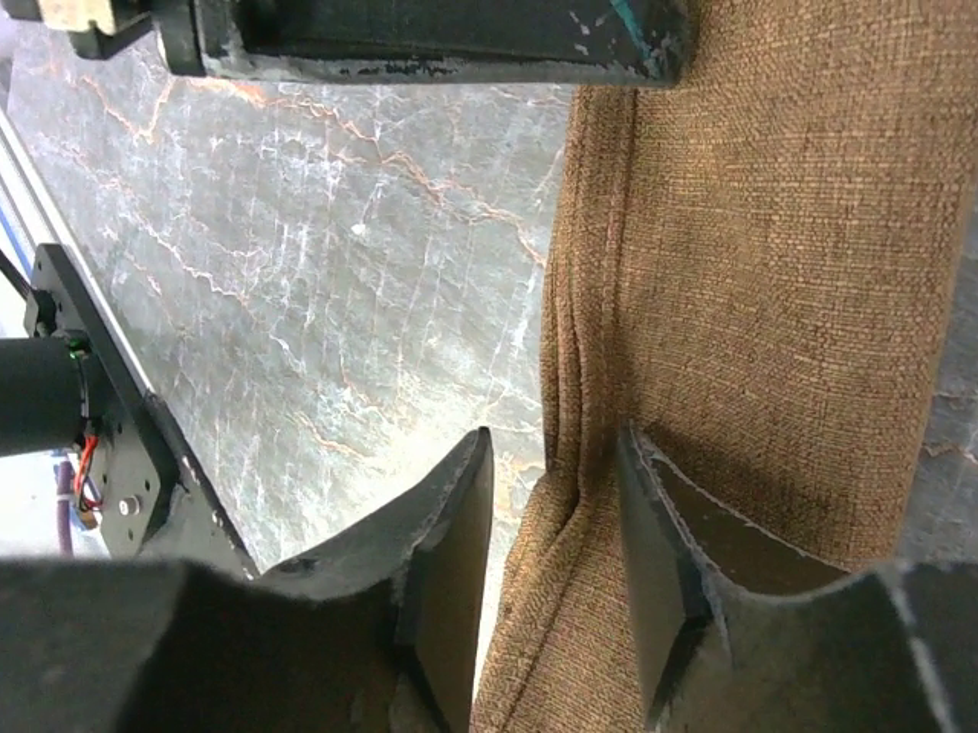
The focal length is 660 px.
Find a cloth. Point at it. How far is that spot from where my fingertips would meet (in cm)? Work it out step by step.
Where the fingertips would meet: at (555, 443), depth: about 15.0 cm
Cloth: at (769, 184), depth: about 12.6 cm
Forward = object depth - fingertip depth = 12.6 - 15.0 = -2.4 cm
Right of the fingertips: about 4.1 cm
Down from the fingertips: about -5.2 cm
Total distance = sqrt(forward^2 + right^2 + down^2) = sqrt((-2.4)^2 + 4.1^2 + (-5.2)^2) = 7.0 cm
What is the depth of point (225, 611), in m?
0.04
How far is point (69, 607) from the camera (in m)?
0.03
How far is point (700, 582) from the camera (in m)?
0.07
